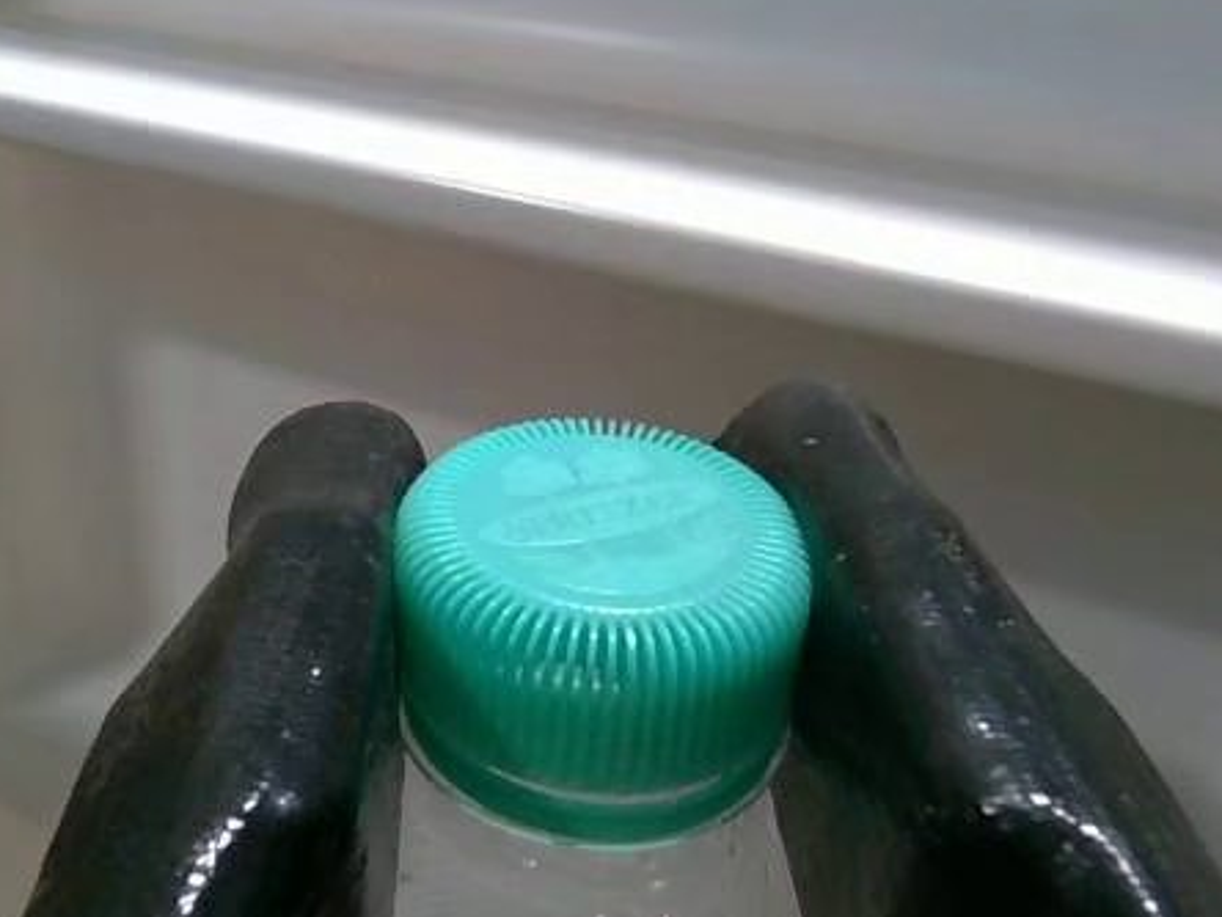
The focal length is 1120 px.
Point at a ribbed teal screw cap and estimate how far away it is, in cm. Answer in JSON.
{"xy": [601, 574], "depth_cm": 7.2}
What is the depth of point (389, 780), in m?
0.069
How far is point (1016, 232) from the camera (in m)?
0.128
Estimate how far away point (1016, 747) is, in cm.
5.9
